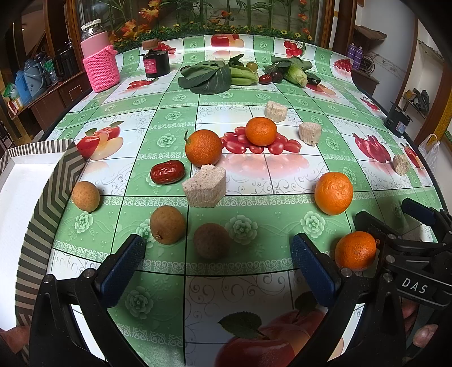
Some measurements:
spatial distance the small brown fruit at (211,238) to the brown round fruit at (167,223): 2.9 cm.
the dark jar camera range: 28.1 cm.
the small brown fruit at (211,238) distance from viewpoint: 9.8 cm.
